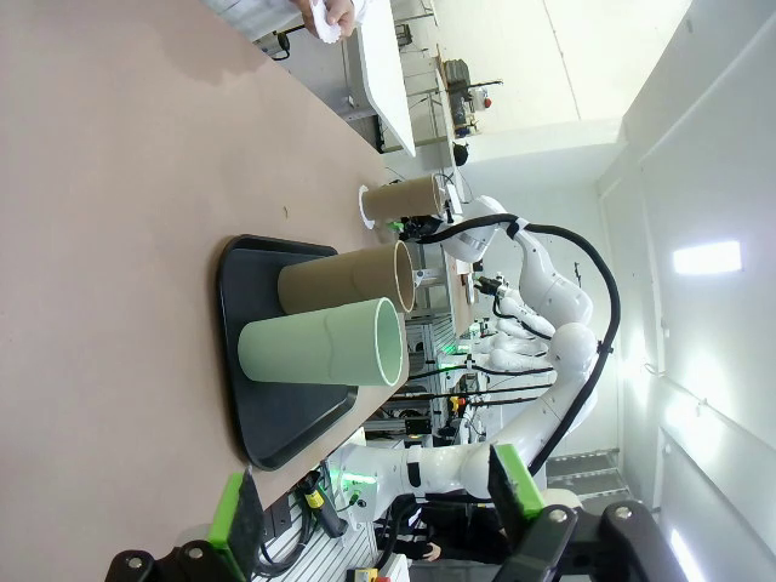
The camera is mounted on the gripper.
| less depth (the tan-brown cup at (370, 273) vs the mint cup at (346, 344)) | mint cup |
| the mint cup at (346, 344) measured length (mm) | 168 |
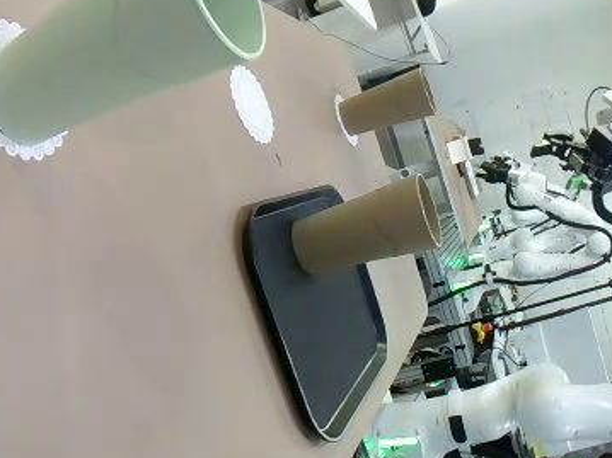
| less depth (the tray at (324, 319) vs the mint cup at (169, 17)) | mint cup |
| the tan-brown cup at (392, 222) measured length (mm) | 160 |
